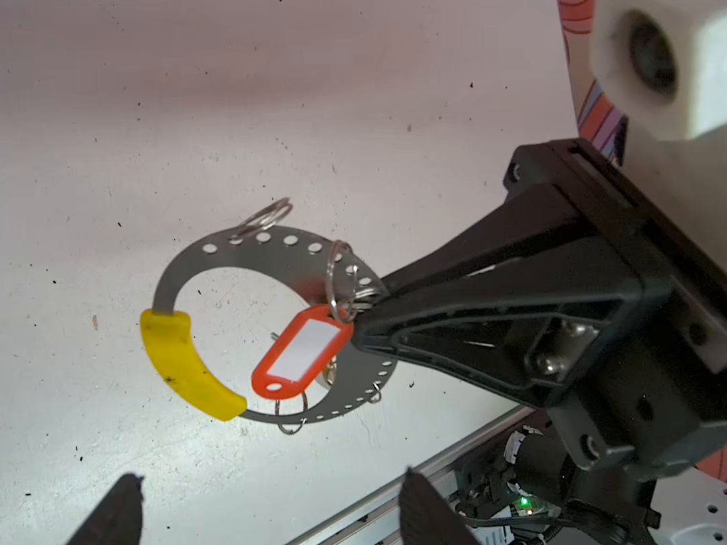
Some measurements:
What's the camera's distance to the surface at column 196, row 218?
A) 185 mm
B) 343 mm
B
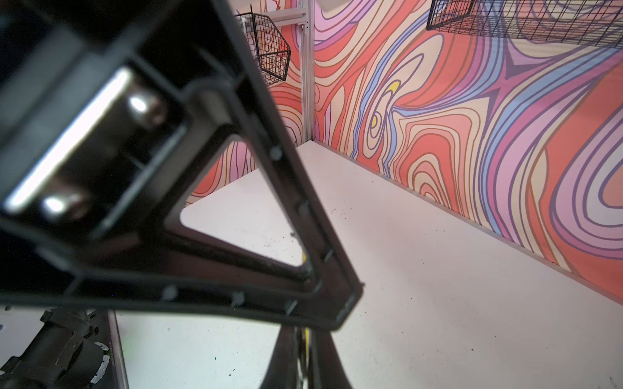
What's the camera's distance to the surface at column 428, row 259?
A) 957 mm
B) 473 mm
B
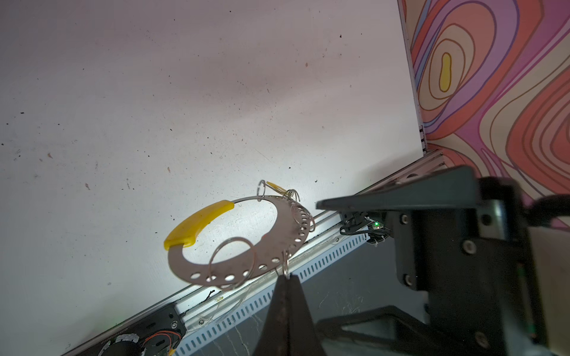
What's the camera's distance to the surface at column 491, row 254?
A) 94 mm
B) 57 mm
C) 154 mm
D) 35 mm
A
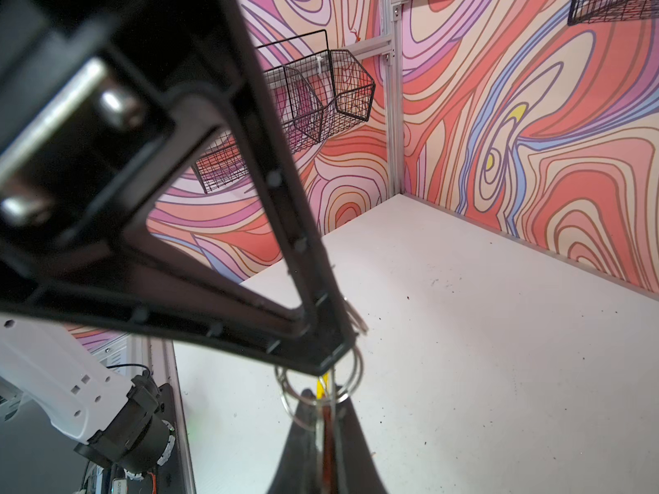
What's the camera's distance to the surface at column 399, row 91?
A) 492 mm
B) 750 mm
B
